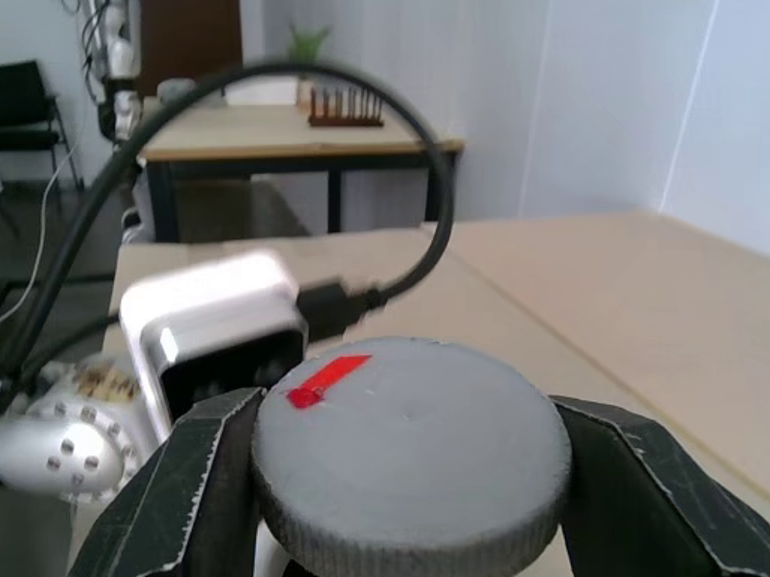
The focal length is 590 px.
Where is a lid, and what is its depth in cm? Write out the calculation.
Pixel: (409, 457)
Edges: (253, 469), (570, 469)
Size in pixels = 570 - 253 = 317 px
Actual size ≈ 4.6 cm
Distance = focal length × actual size / size in pixels = 590 × 4.6 / 317 = 8.6 cm
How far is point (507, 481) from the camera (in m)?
0.08
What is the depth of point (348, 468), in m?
0.09
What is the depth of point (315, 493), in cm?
8.1
